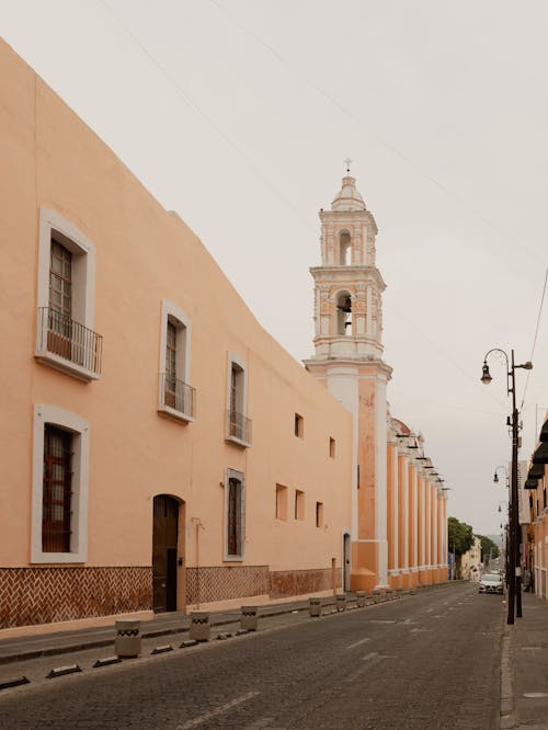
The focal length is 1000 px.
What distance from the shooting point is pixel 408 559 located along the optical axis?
235ft

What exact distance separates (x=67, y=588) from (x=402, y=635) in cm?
764

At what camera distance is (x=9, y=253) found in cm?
1748

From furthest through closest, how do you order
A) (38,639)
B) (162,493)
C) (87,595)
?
1. (162,493)
2. (87,595)
3. (38,639)

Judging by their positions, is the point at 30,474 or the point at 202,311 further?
the point at 202,311

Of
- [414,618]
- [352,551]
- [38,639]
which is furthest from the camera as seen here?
[352,551]

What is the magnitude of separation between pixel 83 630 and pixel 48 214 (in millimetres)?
8076

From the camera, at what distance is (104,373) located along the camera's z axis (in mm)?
21422

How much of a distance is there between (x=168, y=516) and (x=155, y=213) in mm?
7812

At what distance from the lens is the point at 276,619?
27188 millimetres

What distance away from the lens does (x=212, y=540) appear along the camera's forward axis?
2886 centimetres

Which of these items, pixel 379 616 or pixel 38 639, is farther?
pixel 379 616

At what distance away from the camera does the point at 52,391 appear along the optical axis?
62.3 feet

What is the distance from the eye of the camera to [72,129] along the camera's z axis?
67.1 feet

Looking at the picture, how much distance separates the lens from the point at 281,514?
38.7 m

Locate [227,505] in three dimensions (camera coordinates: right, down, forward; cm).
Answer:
(-142, 429, 3044)

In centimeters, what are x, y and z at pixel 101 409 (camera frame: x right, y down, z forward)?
(-367, 94, 2122)

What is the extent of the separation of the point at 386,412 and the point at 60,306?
40438 mm

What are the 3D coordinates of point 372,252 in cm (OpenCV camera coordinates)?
(575, -658, 5847)

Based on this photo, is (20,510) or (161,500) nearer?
(20,510)

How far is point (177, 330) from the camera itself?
1058 inches

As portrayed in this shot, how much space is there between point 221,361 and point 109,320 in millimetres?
8853

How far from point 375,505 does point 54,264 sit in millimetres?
38292
